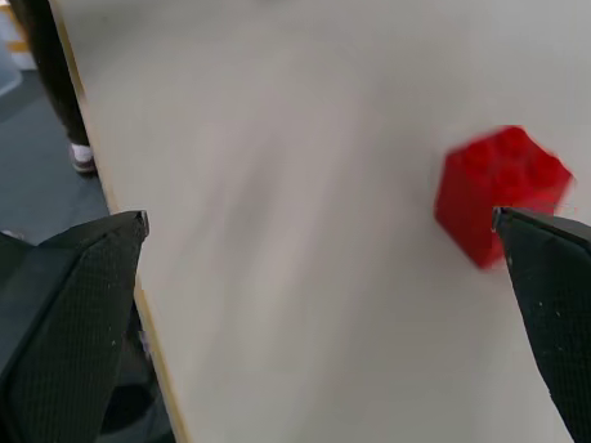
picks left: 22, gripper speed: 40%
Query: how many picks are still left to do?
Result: There are 22 picks left.
Query: I need to know if the spot at 350,133 is closer than 40 cm to the camera.
Result: Yep.
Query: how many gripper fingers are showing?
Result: Two fingers
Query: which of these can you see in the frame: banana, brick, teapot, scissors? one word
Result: Brick
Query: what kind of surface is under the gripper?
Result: It's a plain, pale tabletop with a light brown edge.
Query: depth of the red cube at 495,192
Result: 17.5 cm.
